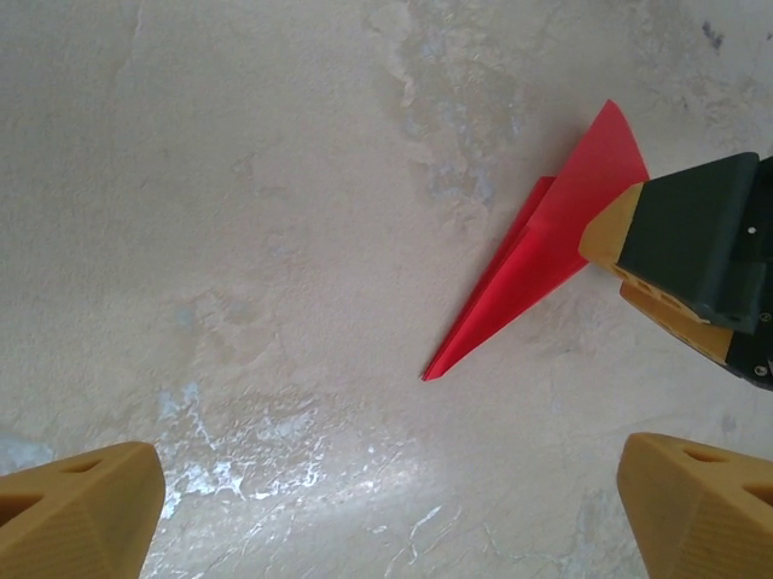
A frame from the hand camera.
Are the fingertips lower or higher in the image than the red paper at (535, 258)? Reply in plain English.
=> In the image, the fingertips appear lower than the red paper at (535, 258).
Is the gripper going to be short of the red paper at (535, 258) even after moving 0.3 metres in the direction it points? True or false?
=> False
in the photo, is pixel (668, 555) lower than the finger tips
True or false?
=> True.
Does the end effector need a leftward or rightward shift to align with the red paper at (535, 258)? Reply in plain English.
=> Compared with the jaws, the red paper at (535, 258) is off to the right.
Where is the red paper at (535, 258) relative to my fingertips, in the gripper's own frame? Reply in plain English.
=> Measured from the fingertips in the gripper frame, the red paper at (535, 258) lies 0.081 metres to the right, 0.026 metres down and 0.167 metres forward.
